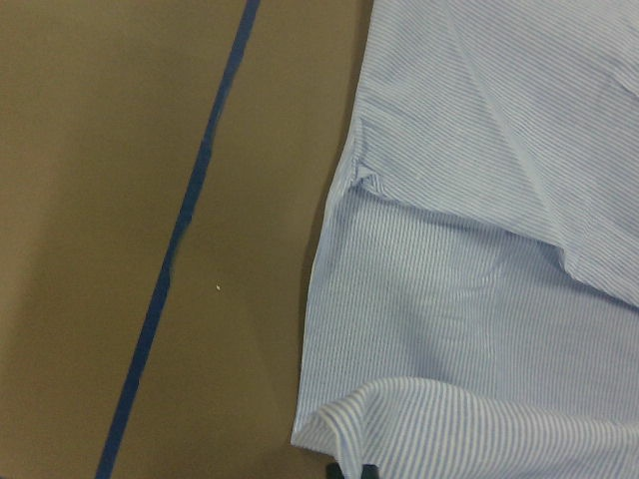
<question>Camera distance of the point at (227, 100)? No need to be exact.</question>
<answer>About 33 centimeters.</answer>
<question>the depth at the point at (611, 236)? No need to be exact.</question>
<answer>About 31 centimeters.</answer>
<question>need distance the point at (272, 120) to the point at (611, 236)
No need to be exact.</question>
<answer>About 25 centimeters.</answer>
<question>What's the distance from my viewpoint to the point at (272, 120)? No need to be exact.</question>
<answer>About 33 centimeters.</answer>
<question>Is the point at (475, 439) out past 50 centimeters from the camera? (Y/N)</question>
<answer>N.</answer>
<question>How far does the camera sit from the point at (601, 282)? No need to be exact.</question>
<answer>About 31 centimeters.</answer>
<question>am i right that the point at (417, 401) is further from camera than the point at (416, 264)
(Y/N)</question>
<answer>N.</answer>
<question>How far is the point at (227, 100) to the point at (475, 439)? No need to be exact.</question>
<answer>About 26 centimeters.</answer>
